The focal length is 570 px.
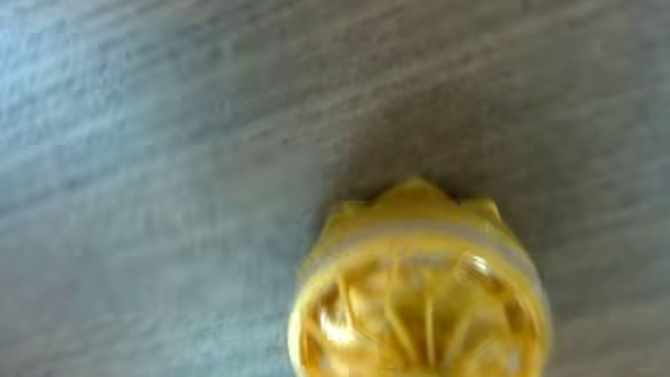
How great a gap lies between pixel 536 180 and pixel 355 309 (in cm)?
4.6

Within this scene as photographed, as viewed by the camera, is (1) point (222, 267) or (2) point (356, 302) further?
(1) point (222, 267)

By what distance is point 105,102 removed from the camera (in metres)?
0.118

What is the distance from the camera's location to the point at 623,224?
0.114m

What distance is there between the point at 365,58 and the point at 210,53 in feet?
0.096

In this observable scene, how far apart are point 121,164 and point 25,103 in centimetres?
2.1

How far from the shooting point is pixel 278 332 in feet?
0.448

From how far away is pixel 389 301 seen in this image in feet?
0.329

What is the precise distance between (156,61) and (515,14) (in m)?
0.068

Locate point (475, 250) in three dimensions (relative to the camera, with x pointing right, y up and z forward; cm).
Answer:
(2.4, -1.1, 9.5)

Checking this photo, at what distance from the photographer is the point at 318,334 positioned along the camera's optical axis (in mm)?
106

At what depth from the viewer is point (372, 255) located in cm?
9.8

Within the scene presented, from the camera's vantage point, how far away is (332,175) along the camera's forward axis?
0.118 meters

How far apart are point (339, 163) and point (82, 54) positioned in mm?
52

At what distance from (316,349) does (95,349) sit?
6.8cm

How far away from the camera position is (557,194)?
11.3cm

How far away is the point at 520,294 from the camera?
3.81 inches

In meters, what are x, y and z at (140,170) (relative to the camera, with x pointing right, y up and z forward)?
(-0.040, 0.004, 0.124)

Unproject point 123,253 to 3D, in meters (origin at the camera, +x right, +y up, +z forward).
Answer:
(-0.047, -0.015, 0.133)
